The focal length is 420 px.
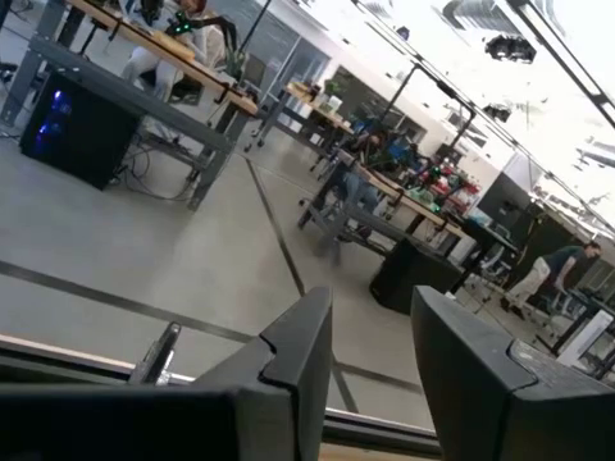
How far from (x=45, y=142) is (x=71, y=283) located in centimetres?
113.3

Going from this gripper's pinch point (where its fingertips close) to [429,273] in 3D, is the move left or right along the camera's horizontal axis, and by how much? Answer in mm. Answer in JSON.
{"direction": "right", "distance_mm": 1013}

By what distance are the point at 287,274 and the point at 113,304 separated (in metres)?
1.336

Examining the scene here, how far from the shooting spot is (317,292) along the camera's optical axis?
3.92 inches

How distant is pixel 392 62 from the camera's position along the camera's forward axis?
4.322 meters

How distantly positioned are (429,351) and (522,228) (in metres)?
4.721

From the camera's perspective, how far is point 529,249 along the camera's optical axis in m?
4.206

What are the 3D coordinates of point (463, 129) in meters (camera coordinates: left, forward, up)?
(-1.722, 4.455, 1.110)

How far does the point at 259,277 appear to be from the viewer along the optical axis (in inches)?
107.79

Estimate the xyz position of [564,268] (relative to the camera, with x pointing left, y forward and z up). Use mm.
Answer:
(-2681, 4097, -395)

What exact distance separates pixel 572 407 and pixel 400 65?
4.738 m

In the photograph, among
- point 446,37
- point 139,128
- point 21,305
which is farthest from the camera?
point 446,37

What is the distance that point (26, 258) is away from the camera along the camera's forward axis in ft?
5.936

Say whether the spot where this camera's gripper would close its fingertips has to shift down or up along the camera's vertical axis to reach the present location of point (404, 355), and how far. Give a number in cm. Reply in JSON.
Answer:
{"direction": "down", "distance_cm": 85.3}

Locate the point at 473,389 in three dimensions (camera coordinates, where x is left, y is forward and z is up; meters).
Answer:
(-0.028, 0.068, -0.027)

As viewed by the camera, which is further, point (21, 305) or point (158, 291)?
point (158, 291)

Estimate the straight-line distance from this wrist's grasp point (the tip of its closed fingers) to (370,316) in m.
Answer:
3.106

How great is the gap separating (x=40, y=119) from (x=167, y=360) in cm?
266.3

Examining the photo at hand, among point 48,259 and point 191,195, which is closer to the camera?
point 48,259

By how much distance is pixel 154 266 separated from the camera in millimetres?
2233

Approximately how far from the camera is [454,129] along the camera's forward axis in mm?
4467

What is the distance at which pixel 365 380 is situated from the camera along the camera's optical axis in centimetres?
233.6

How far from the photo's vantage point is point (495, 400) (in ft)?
0.199

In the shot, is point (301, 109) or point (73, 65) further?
point (301, 109)

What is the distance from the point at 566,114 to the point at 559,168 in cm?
56.6

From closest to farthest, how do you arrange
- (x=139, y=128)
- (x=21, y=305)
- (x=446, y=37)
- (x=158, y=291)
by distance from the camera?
(x=21, y=305)
(x=158, y=291)
(x=139, y=128)
(x=446, y=37)

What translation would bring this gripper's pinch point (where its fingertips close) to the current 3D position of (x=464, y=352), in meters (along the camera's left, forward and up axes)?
(-0.008, -0.037, -0.001)
